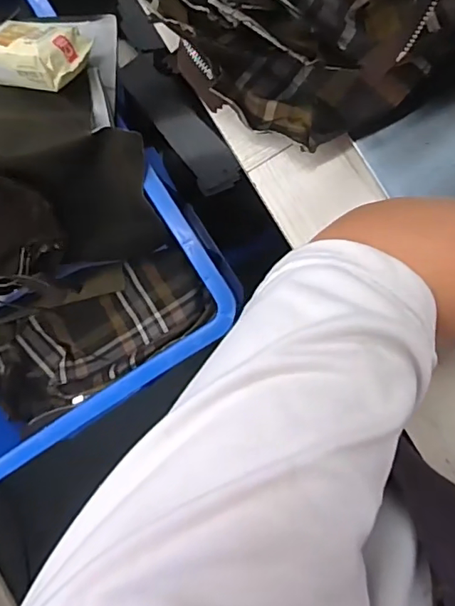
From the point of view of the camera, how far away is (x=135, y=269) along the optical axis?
0.66 metres

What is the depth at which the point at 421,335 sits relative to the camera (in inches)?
8.83

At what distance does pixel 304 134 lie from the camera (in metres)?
0.32

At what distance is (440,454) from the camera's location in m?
0.33

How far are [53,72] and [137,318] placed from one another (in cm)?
30.3

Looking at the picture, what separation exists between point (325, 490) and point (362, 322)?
0.07 m

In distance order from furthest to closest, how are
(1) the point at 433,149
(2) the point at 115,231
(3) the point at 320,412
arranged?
1. (2) the point at 115,231
2. (1) the point at 433,149
3. (3) the point at 320,412

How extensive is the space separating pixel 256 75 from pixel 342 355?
8.67 inches

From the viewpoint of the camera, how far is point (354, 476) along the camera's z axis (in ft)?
0.60

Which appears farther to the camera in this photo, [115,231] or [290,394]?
[115,231]

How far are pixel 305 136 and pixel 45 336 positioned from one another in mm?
473

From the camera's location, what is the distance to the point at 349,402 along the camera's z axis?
195 millimetres

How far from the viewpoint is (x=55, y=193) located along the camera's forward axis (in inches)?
20.91

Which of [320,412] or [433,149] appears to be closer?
[320,412]

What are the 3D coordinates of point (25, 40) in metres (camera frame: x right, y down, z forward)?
(-0.185, -0.243, 0.466)

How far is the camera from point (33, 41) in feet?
1.51

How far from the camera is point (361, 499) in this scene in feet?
0.60

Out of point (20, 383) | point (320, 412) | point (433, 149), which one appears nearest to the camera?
point (320, 412)

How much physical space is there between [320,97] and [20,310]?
0.47 metres

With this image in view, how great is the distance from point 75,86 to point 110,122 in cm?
5.7

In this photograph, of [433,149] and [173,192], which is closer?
[433,149]

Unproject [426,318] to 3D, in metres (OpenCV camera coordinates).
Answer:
(0.090, 0.007, 0.228)

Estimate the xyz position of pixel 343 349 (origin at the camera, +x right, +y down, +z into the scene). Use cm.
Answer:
(4.5, 1.8, 20.0)
